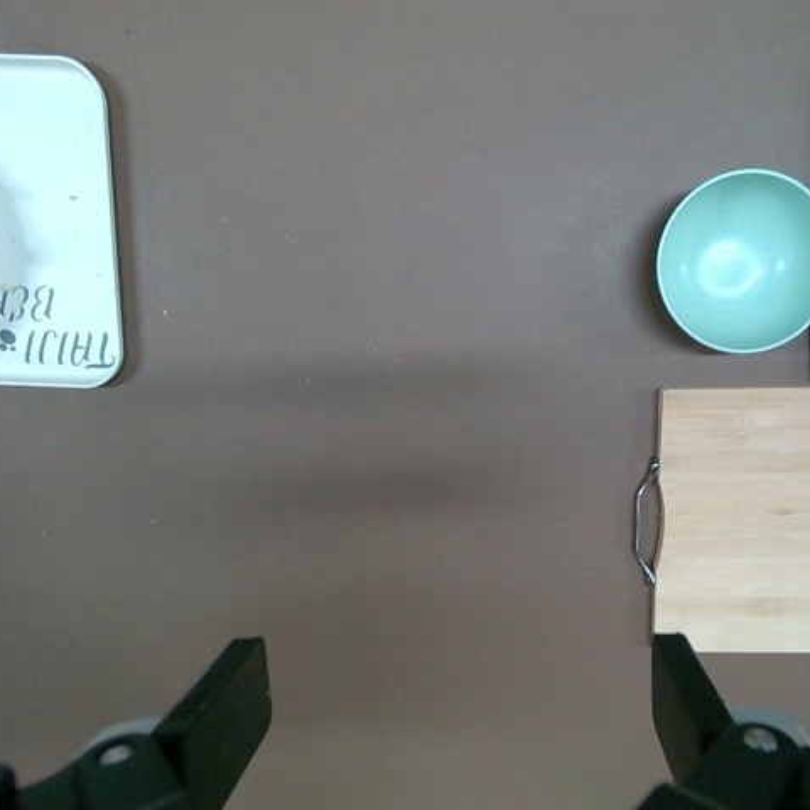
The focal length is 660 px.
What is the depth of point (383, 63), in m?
0.513
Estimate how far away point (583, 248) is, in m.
0.531
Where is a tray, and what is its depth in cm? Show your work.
Location: (41, 313)
Opposite edges: (42, 56), (42, 385)
Apparent size = 385 − 56 = 329 px
Physical size ≈ 26.8 cm
Distance from the camera = focal length × physical size / apparent size = 660 × 26.8 / 329 = 53.8 cm
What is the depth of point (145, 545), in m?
0.586
